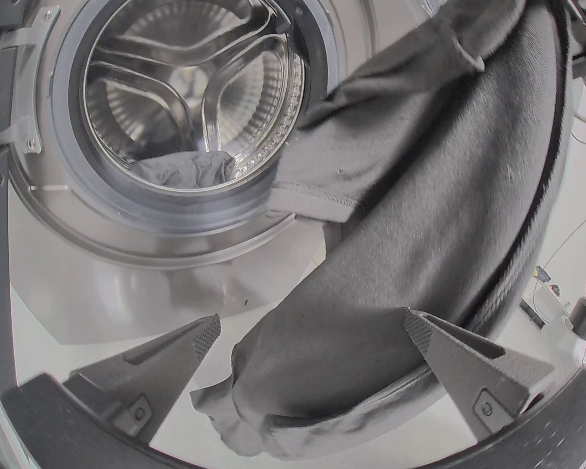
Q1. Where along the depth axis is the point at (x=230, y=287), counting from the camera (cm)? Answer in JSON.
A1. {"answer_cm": 37.4}

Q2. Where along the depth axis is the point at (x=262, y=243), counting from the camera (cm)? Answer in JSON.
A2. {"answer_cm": 33.6}

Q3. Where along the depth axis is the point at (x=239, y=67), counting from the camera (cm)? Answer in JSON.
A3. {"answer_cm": 34.6}

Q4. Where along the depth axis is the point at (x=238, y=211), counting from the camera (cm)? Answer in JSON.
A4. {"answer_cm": 27.6}

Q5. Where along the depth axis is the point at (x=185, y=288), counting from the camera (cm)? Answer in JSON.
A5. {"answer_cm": 30.8}

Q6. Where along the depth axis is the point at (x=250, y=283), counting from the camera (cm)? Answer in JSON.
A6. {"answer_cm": 40.2}

